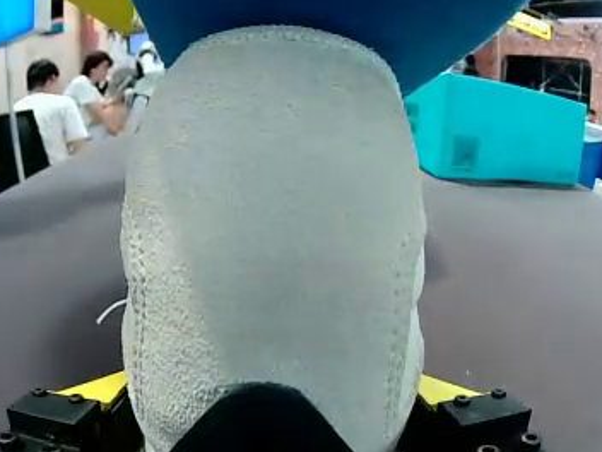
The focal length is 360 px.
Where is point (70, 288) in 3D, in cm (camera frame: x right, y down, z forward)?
(-14.8, 3.9, 19.6)

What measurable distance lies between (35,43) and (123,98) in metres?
1.478

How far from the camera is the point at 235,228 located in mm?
61

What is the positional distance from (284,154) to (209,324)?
3.3cm

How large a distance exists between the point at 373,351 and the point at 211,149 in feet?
0.157

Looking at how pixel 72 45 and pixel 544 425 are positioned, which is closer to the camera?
pixel 544 425

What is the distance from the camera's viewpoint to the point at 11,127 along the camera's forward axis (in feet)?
3.587

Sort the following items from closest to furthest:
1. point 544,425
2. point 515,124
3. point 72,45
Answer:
point 544,425 → point 515,124 → point 72,45

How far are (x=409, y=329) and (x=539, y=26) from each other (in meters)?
7.008

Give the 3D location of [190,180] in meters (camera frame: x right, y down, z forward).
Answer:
(-0.020, -0.008, 0.062)

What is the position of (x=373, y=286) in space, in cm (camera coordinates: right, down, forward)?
(1.3, 1.1, 6.5)

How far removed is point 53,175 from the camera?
1.623 ft

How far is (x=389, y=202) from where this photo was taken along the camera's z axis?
0.068 metres

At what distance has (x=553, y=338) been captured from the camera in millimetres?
160

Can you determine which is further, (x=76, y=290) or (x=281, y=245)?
(x=76, y=290)

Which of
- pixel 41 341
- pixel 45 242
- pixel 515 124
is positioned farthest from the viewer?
pixel 515 124

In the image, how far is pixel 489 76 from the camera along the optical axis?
5.203 m

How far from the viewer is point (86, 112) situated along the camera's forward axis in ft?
8.038

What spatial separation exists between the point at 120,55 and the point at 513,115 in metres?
4.890

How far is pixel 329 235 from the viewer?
0.206ft

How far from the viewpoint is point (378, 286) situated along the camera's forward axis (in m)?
0.065

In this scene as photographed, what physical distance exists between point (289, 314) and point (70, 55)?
4885mm

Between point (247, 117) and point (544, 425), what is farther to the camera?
point (544, 425)
